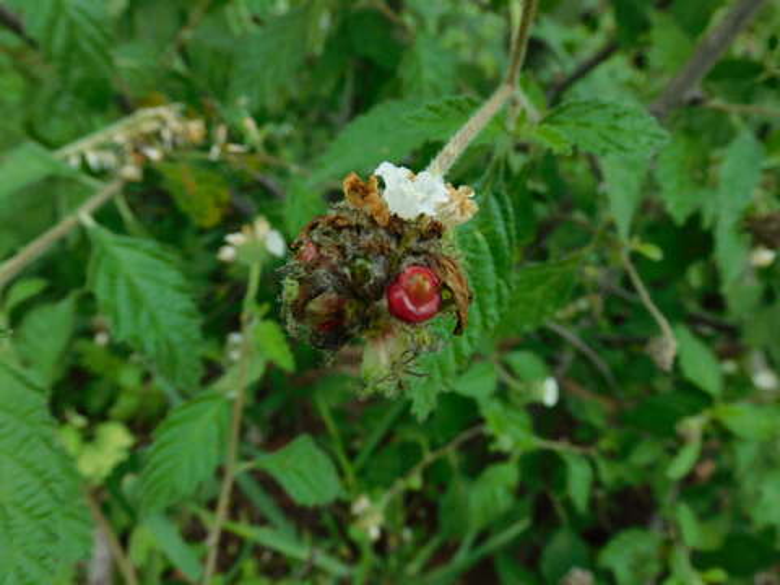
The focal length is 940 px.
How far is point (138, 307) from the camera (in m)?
0.130
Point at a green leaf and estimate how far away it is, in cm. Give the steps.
Position in the image: (485, 285)
Edges: (424, 416), (520, 177)
Size in pixels = √((520 - 424)² + (416 - 177)²) = 258 px
Real size ≈ 2.5 cm
Depth = focal length · real size / size in pixels = 940 · 2.5 / 258 = 9.1 cm
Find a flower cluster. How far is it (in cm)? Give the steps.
Position in the image: (381, 268)
Edges: (329, 348), (441, 177)
Size in pixels = √((441 - 329)² + (348 - 177)²) = 204 px
Real size ≈ 1.6 cm
Depth = focal length · real size / size in pixels = 940 · 1.6 / 204 = 7.4 cm
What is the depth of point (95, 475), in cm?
17.5
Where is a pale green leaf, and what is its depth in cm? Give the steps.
Position in the image: (147, 303)
Edges: (96, 226), (197, 382)
Size in pixels = √((197 - 96)² + (382 - 226)²) = 186 px
Real size ≈ 2.6 cm
Depth = focal length · real size / size in pixels = 940 · 2.6 / 186 = 13.1 cm
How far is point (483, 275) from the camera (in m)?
0.090
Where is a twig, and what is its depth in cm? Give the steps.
Position in the image: (667, 338)
Edges: (624, 251), (670, 369)
Size in pixels = √((670 - 624)² + (369 - 251)²) = 127 px
Real size ≈ 1.6 cm
Depth = focal length · real size / size in pixels = 940 · 1.6 / 127 = 11.8 cm
